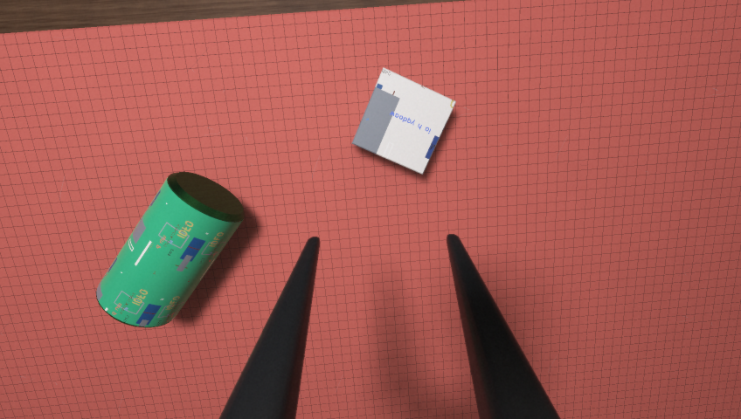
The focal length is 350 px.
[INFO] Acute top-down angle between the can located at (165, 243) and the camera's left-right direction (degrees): 53°
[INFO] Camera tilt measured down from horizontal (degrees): 77°
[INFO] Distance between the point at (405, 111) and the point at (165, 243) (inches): 8.4 inches
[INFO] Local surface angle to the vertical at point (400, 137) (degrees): 90°
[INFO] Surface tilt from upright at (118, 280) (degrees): 64°
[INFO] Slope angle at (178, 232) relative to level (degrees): 7°
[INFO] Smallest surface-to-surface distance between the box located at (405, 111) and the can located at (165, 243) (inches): 4.3 inches
